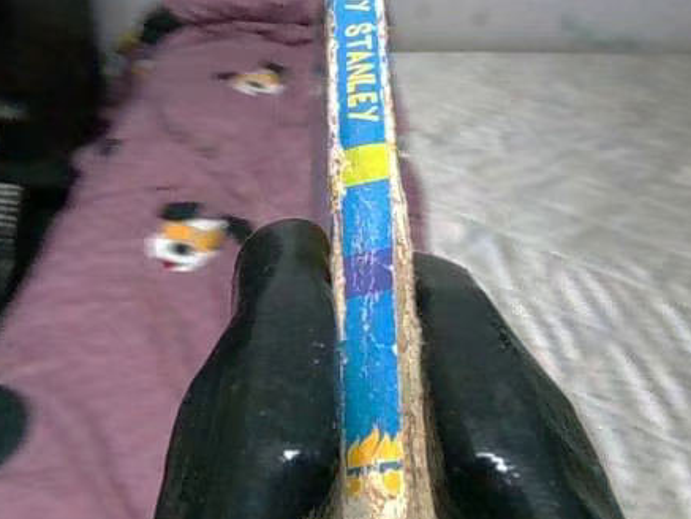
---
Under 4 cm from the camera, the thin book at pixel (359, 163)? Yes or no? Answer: no
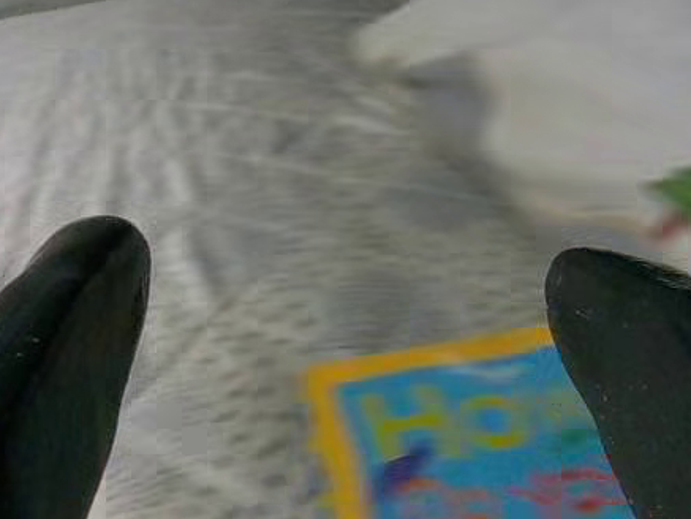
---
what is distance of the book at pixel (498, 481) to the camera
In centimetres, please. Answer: 29.7 cm
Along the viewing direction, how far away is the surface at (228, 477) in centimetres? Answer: 31.0 cm
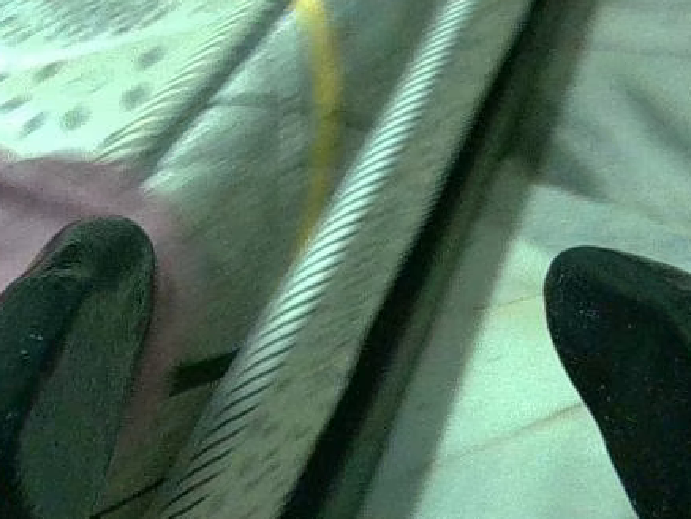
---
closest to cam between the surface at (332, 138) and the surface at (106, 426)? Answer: the surface at (106, 426)
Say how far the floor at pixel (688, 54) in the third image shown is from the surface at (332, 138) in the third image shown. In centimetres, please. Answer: 81.7 cm
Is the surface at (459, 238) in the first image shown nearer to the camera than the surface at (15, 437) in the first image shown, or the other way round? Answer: the surface at (15, 437) in the first image shown
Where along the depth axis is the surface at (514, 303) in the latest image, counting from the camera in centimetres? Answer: 67.7 cm
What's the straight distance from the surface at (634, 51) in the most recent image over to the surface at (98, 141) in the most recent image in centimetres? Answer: 87.6 cm
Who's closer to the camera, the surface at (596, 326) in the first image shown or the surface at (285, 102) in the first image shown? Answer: the surface at (596, 326) in the first image shown
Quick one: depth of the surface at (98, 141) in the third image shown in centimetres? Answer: 15.8 cm
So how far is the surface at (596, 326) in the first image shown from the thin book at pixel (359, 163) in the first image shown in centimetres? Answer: 64.2 cm
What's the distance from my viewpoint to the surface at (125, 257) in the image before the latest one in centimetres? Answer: 9.0 cm
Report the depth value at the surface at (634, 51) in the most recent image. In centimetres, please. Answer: 86.7 cm
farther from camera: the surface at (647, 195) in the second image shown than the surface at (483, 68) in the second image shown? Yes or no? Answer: no
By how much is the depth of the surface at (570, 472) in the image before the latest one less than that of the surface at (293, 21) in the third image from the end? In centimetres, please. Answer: 93.2 cm
